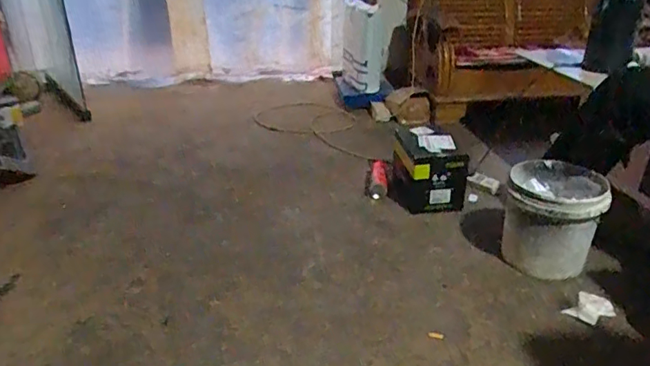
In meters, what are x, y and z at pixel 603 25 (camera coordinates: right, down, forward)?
(0.838, -0.473, 1.525)

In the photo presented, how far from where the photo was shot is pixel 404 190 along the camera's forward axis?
1786 mm

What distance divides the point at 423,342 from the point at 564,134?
954 millimetres

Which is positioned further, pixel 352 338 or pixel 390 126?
pixel 390 126

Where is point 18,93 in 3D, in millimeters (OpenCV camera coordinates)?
(-1247, -363, 2060)

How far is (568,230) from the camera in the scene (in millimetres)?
1285

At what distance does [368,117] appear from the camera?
2562 mm

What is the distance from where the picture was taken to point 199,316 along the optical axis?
1.279 m

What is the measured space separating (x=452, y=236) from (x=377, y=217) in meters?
0.260

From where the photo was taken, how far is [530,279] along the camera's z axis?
135.9 centimetres

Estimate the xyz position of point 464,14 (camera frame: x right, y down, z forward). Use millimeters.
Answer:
(753, -909, 2729)

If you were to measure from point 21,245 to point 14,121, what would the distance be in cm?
61.9

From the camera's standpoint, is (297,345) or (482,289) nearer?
(297,345)

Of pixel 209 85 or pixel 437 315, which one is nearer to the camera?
pixel 437 315

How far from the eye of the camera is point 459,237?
5.141 ft

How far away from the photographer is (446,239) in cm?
156.6

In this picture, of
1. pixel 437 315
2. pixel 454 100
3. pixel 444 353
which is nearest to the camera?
pixel 444 353

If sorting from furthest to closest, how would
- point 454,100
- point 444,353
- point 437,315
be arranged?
point 454,100 > point 437,315 > point 444,353

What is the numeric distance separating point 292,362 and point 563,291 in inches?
28.60

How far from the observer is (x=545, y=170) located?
4.744 ft

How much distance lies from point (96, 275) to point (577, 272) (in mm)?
1320

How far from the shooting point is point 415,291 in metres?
1.383

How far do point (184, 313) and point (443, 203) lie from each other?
89.9 centimetres
